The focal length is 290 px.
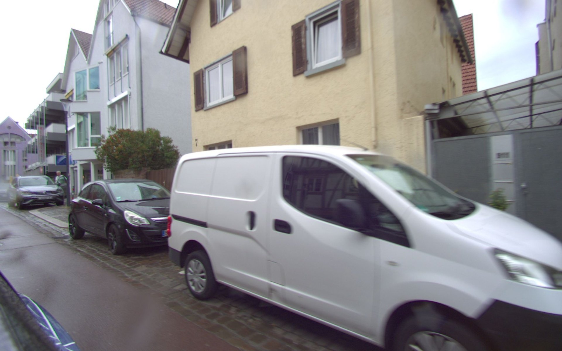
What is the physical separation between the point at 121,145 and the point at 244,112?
29.6 feet

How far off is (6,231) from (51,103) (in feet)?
106

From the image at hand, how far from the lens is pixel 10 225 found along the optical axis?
9143 millimetres

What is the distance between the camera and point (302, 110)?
25.9 ft

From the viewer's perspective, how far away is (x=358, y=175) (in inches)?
89.8

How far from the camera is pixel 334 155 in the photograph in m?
2.46

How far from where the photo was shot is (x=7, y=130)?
55.9 meters

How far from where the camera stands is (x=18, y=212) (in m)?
12.8

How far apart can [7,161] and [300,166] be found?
74.0 metres

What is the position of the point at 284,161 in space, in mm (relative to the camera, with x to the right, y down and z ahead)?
(72, -122, 2791)

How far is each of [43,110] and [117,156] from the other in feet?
95.6

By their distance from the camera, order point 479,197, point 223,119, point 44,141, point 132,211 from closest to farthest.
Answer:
point 479,197 < point 132,211 < point 223,119 < point 44,141

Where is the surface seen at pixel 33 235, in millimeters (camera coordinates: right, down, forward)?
(-6201, 1517, 7460)

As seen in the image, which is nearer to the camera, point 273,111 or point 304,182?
point 304,182

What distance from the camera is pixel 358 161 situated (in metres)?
2.31

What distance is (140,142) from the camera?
15.3m

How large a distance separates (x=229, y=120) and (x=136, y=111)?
1138cm

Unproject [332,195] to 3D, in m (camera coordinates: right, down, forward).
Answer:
(0.56, 0.20, 2.90)

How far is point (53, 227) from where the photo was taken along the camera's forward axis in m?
8.92

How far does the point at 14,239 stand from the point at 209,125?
630cm

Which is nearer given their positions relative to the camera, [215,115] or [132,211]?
[132,211]

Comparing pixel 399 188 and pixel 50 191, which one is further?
pixel 50 191

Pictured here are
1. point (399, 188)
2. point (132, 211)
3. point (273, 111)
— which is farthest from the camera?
point (273, 111)
